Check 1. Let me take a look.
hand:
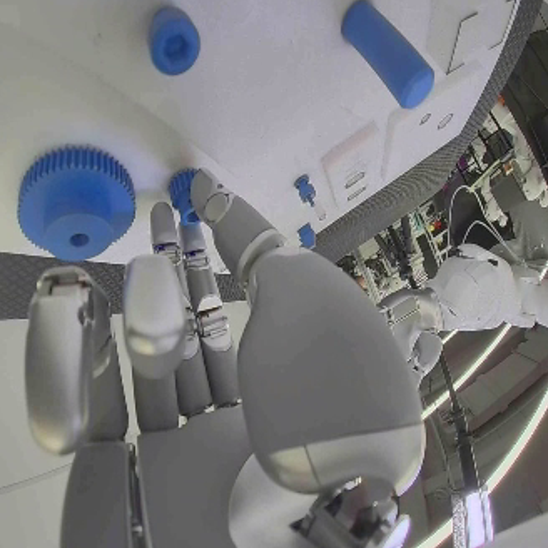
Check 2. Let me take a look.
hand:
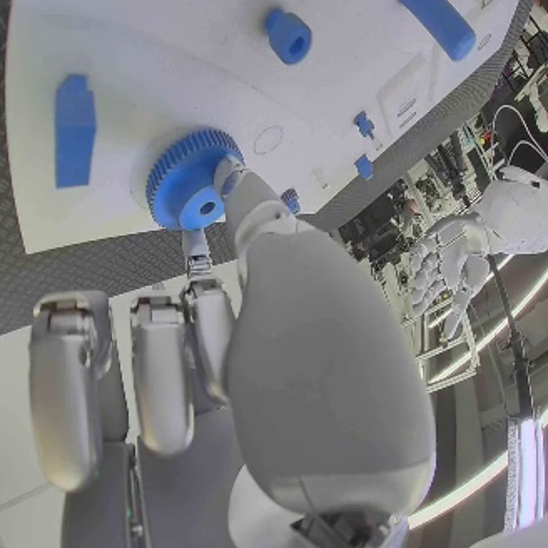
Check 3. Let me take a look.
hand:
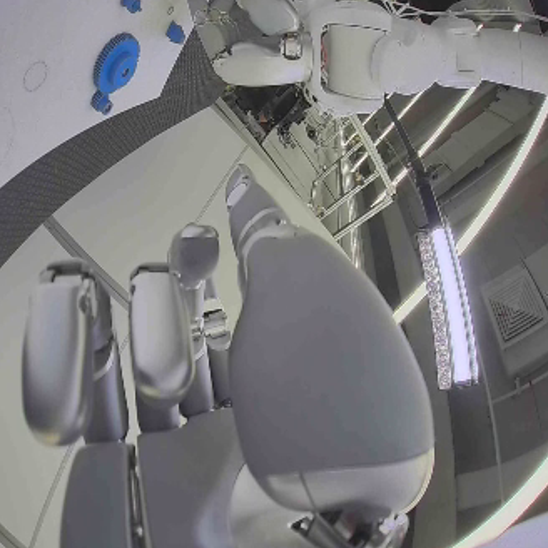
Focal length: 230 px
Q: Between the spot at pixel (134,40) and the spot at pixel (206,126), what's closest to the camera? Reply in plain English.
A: Comparing the spot at pixel (134,40) and the spot at pixel (206,126), the smaller distance from the camera belongs to the spot at pixel (134,40).
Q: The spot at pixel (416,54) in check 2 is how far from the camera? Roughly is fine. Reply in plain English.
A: The spot at pixel (416,54) in check 2 appears at a camera distance of 13 centimeters.
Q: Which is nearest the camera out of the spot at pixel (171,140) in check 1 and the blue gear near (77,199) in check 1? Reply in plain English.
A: Of the spot at pixel (171,140) in check 1 and the blue gear near (77,199) in check 1, nearest the camera position is the blue gear near (77,199) in check 1.
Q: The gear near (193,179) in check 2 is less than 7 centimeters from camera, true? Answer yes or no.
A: no
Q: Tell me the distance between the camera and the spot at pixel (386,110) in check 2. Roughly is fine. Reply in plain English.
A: In camera coordinates, the spot at pixel (386,110) in check 2 has a depth of 19 centimeters.
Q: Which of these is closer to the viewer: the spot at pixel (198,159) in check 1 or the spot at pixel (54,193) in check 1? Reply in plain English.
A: Comparing how far the spot at pixel (198,159) in check 1 and the spot at pixel (54,193) in check 1 are from the camera, the nearer is the spot at pixel (54,193) in check 1.
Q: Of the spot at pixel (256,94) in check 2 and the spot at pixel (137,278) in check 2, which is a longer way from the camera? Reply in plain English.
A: Of the spot at pixel (256,94) in check 2 and the spot at pixel (137,278) in check 2, the camera is farther from the spot at pixel (137,278) in check 2.
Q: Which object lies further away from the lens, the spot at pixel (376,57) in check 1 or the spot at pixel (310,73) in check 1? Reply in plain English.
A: Between the spot at pixel (376,57) in check 1 and the spot at pixel (310,73) in check 1, the one lying at greater depth is the spot at pixel (310,73) in check 1.
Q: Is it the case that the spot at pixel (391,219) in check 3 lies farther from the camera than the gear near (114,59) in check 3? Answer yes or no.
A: yes
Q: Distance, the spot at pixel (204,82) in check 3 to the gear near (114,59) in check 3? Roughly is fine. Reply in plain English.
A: The distance of the spot at pixel (204,82) in check 3 from the gear near (114,59) in check 3 is about 39 centimeters.
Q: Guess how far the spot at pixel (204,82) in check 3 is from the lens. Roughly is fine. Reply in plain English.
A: From the lens, the spot at pixel (204,82) in check 3 is about 49 centimeters away.
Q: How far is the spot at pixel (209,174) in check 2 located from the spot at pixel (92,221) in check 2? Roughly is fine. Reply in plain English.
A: Taking depth into account, the spot at pixel (209,174) in check 2 and the spot at pixel (92,221) in check 2 are 8 centimeters apart.
